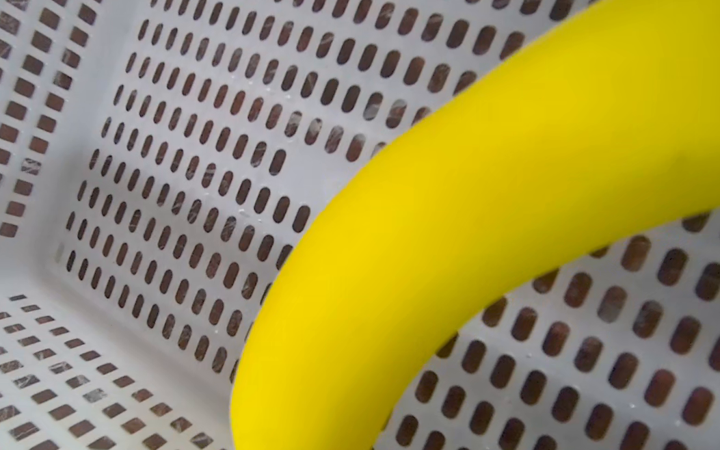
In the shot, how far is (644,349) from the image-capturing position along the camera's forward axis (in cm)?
14.9

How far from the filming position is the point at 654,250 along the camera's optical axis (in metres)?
0.153

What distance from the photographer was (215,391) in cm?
17.8

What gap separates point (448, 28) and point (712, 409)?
13.6cm

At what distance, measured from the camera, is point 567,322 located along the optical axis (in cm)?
15.4

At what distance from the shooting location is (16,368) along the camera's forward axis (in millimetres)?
156

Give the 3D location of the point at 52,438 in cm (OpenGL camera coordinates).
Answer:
(-10.3, -6.7, -13.7)

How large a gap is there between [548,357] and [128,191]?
182 mm

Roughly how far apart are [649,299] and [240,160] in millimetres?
148

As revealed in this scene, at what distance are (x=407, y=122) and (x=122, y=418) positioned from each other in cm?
14.6

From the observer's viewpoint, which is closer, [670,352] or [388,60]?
[670,352]

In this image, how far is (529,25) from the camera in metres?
0.169

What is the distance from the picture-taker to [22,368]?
6.14 inches

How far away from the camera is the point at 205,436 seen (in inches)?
6.50

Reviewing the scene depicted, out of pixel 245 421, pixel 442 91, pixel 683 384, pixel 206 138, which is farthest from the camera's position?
pixel 206 138

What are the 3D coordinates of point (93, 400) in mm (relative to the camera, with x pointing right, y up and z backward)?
(-101, -62, -158)

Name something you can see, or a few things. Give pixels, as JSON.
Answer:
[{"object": "banana", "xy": [571, 178]}]
